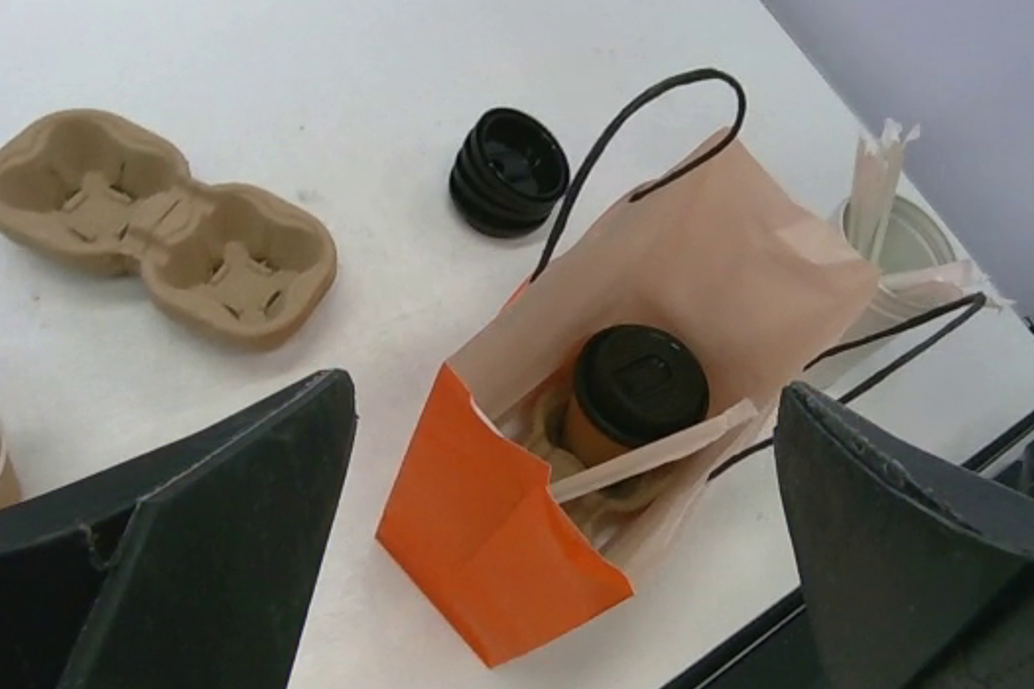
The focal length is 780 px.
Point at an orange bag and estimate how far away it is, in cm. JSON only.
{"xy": [711, 258], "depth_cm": 44.5}
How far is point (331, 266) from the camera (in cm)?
51.7
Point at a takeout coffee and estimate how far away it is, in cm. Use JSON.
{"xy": [641, 386], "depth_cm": 47.2}
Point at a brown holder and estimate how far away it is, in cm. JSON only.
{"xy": [89, 189], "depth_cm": 52.6}
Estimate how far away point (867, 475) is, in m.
0.098
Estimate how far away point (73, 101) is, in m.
0.582
